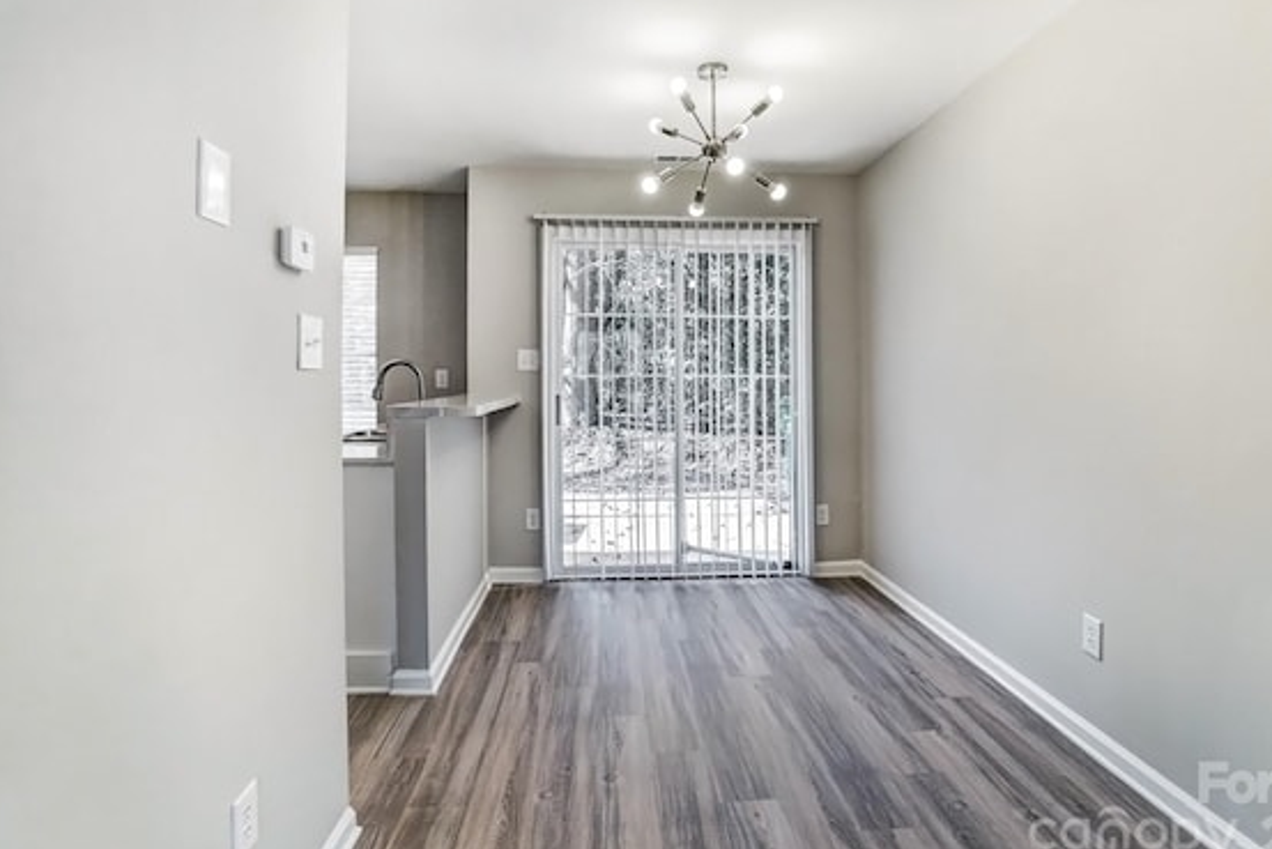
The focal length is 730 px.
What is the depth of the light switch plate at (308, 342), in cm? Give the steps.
Edges: (310, 314), (310, 370)
Physical size ≈ 12.2 cm
Apparent size = 370 - 314 = 56 px
Distance from the camera = focal length * physical size / apparent size = 730 * 12.2 / 56 = 159.0 cm
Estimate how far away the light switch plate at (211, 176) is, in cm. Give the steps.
Edges: (212, 142), (212, 223)
Physical size ≈ 13.0 cm
Apparent size = 223 - 142 = 81 px
Distance from the camera = focal length * physical size / apparent size = 730 * 13.0 / 81 = 117.2 cm
